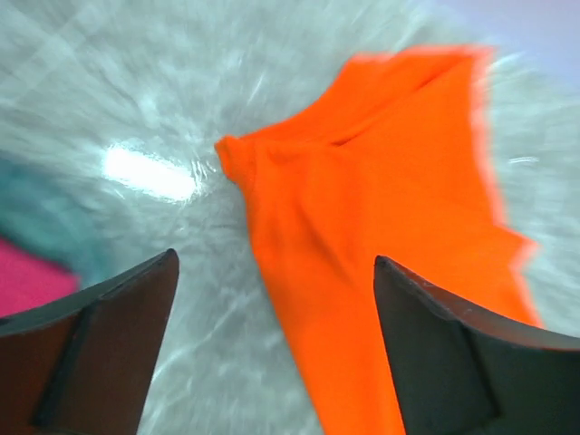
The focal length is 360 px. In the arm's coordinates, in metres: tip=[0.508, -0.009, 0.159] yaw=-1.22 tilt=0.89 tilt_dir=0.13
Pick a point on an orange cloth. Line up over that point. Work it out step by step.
Orange cloth: pixel (373, 172)
Spot straight below the gripper: (235, 237)
Offset right in the image ≈ 0.115 m
Offset up in the image ≈ 0.056 m
Image right, in the arm's axes = (cos(yaw), sin(yaw)) = (cos(-1.22), sin(-1.22)) = (0.344, -0.939)
Image up, in the arm's axes = (-sin(yaw), cos(yaw)) = (0.939, 0.344)
Move = offset right × image right + offset up × image up = 0.115 × (0.344, -0.939) + 0.056 × (0.939, 0.344) = (0.092, -0.089) m
Goal = tip + move = (0.508, -0.009) + (0.092, -0.089) = (0.600, -0.098) m
Length of the move = √(0.092² + (-0.089)²) = 0.128 m
Lined up to begin with (within 0.02 m)? 0.128 ≥ 0.02, so no
